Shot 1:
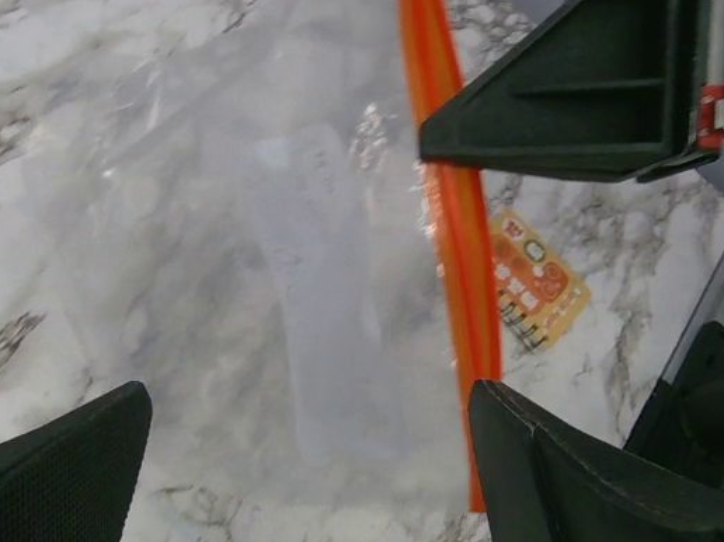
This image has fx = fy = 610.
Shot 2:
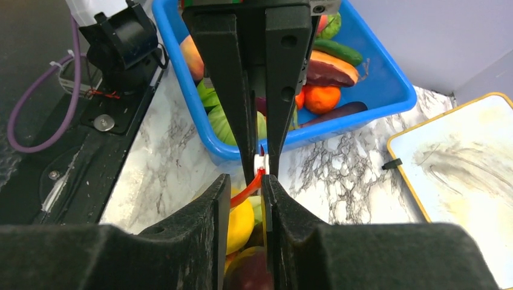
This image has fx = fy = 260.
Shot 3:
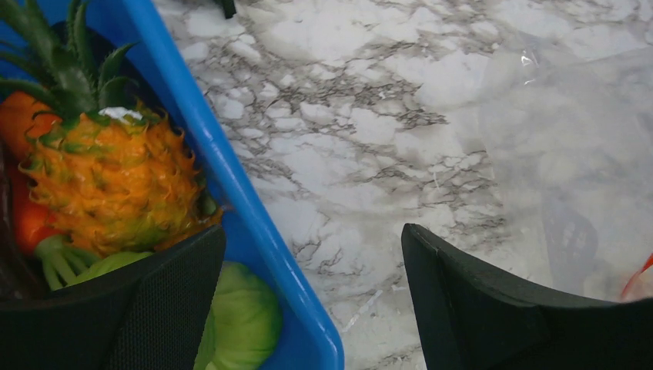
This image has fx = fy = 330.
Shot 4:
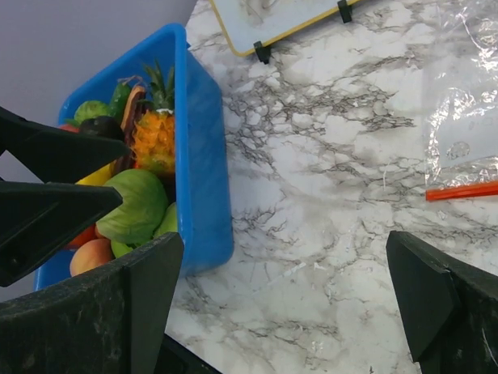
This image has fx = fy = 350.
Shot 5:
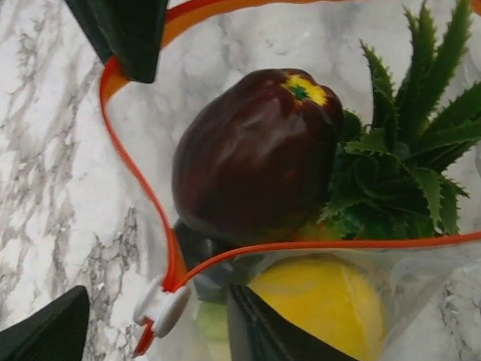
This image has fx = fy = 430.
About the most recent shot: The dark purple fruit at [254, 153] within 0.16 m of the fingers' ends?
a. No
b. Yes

b

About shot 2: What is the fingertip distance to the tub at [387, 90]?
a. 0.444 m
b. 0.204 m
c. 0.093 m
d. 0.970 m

a

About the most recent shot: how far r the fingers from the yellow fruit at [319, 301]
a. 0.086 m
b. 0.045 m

a

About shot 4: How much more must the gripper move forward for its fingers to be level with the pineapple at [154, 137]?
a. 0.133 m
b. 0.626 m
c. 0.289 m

c

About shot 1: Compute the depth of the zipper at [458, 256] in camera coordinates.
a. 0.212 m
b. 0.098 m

a

